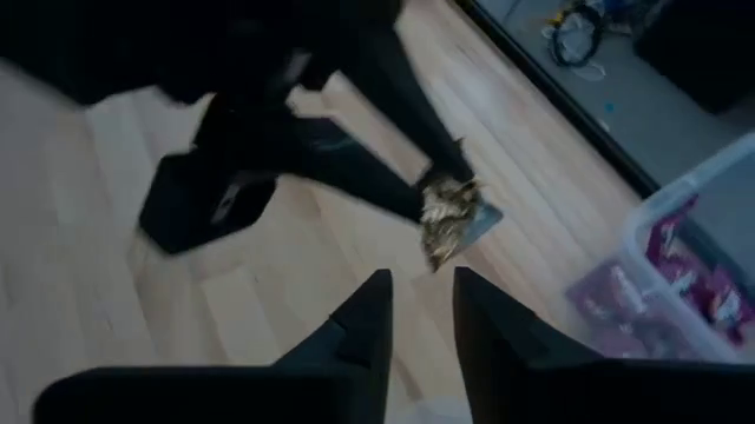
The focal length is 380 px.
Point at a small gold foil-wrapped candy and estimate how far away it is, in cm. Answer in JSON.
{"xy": [452, 196], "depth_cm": 12.8}
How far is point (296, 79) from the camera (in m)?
0.149
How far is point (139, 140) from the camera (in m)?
0.421
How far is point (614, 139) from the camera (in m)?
0.523
